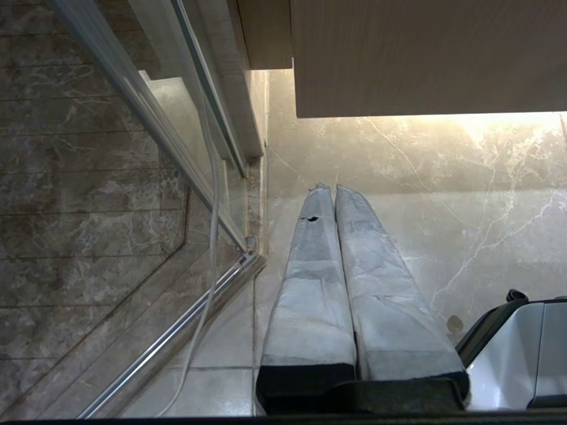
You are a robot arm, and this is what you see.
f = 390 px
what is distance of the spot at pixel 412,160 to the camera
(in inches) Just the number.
27.1
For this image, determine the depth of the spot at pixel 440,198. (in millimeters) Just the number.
662
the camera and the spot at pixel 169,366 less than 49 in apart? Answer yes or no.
yes
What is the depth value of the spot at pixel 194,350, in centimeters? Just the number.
59.2
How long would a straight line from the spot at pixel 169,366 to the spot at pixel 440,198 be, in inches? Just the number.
20.8
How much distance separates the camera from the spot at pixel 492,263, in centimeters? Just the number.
62.1
